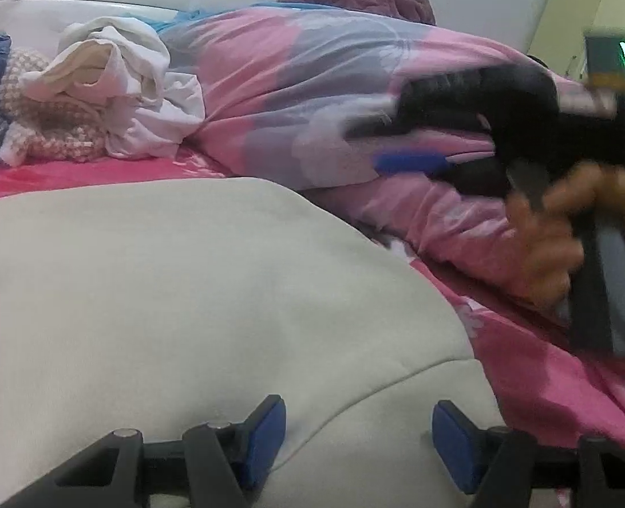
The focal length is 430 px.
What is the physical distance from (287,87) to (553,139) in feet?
1.125

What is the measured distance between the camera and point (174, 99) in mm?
528

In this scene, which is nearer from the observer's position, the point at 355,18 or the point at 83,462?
the point at 83,462

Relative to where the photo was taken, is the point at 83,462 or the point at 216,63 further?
the point at 216,63

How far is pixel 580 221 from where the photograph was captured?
0.522ft

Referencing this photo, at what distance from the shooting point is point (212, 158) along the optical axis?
0.563 metres

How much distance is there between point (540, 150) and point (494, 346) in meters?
0.191

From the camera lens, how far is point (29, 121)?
0.422 metres

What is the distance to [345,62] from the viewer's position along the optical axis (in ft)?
1.365

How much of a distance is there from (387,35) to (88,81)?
338 mm

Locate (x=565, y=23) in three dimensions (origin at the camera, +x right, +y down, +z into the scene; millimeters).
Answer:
(1050, -1062, 1441)

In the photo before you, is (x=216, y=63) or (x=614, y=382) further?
(x=216, y=63)

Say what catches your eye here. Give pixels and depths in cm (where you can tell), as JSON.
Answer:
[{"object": "cream garment", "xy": [171, 306]}, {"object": "pink quilt", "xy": [332, 89], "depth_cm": 42.3}]

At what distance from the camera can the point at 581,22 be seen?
4.483ft

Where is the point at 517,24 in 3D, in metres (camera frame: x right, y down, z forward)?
(0.874, -1.074, 1.583)

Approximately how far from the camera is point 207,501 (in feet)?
0.217

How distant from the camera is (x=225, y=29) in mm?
498

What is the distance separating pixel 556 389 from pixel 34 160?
1.894 feet
